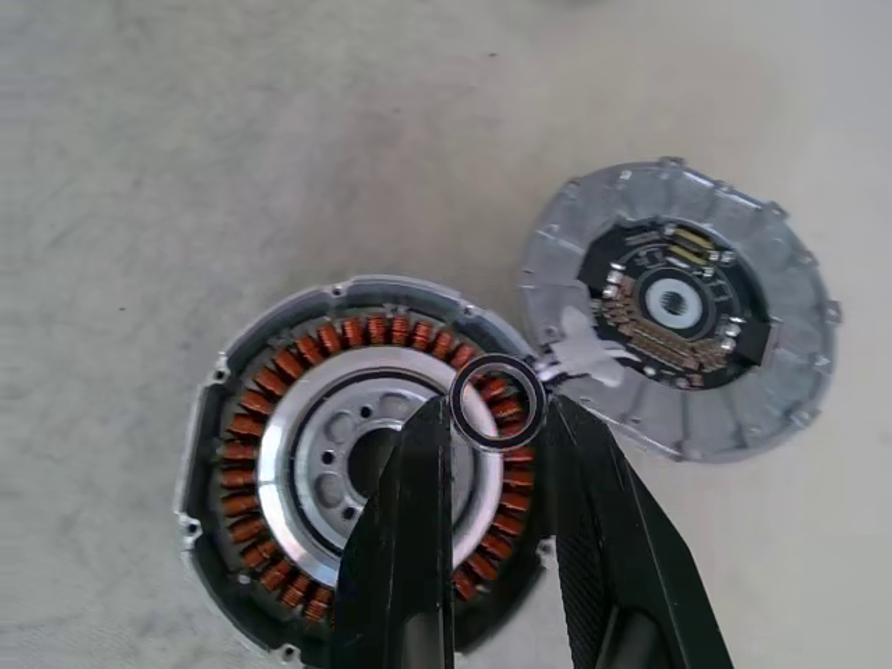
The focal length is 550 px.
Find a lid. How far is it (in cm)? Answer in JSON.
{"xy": [694, 285], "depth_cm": 15.6}
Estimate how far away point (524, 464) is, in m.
0.110
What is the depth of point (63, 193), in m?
0.151
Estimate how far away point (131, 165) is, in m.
0.157
